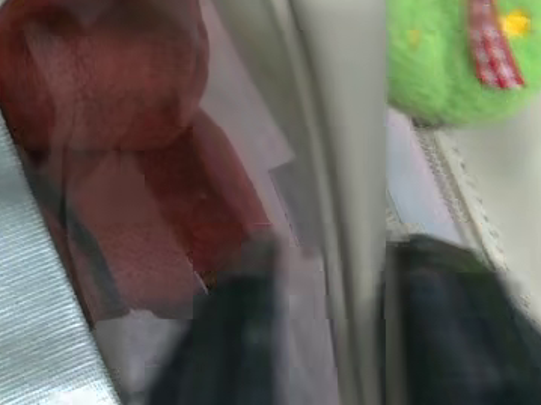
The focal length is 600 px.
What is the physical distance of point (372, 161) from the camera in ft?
0.267

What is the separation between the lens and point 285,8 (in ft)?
0.256

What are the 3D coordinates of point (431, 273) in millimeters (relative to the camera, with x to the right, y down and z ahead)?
(21, 9, 78)

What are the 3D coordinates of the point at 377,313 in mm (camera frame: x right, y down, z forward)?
(15, 16, 84)

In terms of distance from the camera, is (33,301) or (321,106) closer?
(321,106)

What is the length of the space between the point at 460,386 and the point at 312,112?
39mm

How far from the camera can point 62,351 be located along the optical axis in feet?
0.364

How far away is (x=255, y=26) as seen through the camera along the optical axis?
0.267 ft

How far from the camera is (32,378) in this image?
0.360 ft

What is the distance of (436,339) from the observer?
2.76 inches

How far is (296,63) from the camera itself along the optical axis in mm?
80

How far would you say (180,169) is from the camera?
15.5cm

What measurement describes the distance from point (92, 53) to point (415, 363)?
0.100m

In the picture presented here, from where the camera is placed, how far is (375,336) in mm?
84

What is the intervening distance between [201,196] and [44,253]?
0.166ft

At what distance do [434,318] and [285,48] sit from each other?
0.040 metres

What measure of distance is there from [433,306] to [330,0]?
4.1 centimetres

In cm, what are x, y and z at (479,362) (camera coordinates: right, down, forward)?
(2.4, 1.8, 6.8)

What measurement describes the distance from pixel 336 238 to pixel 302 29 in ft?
0.095
